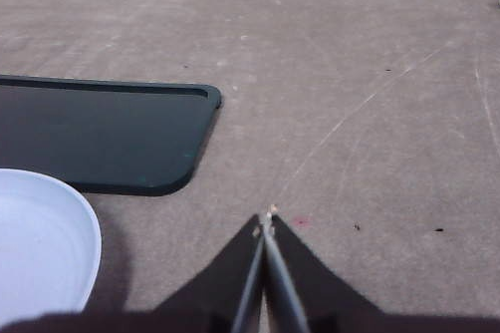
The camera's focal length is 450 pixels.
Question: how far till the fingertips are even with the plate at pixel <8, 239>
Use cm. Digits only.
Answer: 14.4

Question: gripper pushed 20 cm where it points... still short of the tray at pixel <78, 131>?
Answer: yes

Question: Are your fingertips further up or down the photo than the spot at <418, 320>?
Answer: up

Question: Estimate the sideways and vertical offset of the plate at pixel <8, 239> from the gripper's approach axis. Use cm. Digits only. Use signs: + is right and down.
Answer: [-16.6, 9.3]

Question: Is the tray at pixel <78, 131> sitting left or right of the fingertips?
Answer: left

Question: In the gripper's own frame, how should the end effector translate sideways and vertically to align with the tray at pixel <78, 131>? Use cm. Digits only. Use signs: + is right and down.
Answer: [-16.1, 6.2]

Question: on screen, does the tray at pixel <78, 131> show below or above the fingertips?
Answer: above

